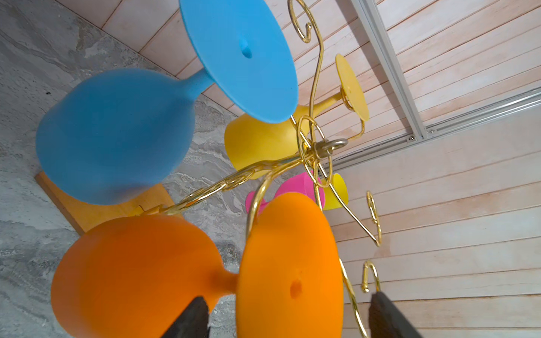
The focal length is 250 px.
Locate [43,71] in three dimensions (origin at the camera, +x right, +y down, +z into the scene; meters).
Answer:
(-0.304, -0.125, 0.361)

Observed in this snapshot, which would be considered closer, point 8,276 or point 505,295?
point 8,276

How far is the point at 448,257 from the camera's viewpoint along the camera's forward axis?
2.258 feet

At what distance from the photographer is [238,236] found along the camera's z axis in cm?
55.0

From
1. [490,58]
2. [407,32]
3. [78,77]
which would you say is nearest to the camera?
[78,77]

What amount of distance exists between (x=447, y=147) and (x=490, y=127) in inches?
4.67

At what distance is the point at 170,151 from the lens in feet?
0.609

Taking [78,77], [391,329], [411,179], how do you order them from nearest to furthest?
[391,329] → [78,77] → [411,179]

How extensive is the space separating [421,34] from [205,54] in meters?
0.577

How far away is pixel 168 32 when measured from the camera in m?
0.476

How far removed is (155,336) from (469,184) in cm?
85.2

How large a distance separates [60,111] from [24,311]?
0.799 ft

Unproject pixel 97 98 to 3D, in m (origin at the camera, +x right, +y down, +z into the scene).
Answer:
(-0.104, -0.040, 0.161)

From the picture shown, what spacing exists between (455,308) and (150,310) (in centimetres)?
81.5

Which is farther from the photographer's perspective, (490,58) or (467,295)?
(467,295)

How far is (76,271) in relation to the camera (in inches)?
6.48

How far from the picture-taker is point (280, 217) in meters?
0.105

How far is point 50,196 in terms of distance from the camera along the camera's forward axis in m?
0.323

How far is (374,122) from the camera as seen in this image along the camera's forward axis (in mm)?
768

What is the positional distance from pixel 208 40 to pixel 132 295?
0.127 metres

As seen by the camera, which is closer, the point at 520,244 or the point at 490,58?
the point at 490,58

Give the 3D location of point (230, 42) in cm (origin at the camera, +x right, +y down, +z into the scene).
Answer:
(-1.7, -5.2, 11.1)

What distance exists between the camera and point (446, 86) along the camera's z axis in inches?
24.82
